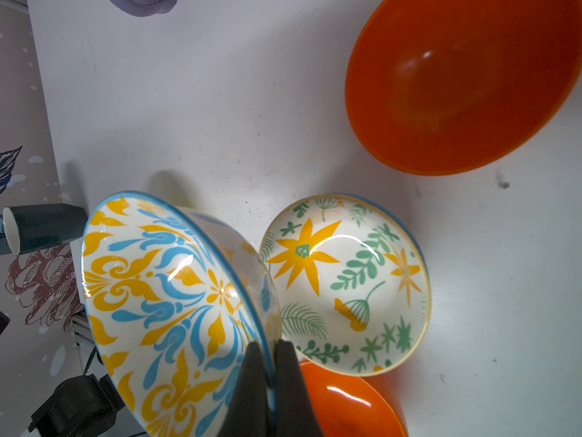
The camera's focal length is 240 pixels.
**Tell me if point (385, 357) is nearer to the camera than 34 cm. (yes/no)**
yes

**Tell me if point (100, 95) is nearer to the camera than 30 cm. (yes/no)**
no

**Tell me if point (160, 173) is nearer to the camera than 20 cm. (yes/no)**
no

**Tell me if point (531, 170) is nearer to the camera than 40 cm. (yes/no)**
yes

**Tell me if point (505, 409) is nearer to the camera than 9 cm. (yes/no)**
no

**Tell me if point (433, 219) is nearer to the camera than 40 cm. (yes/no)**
yes

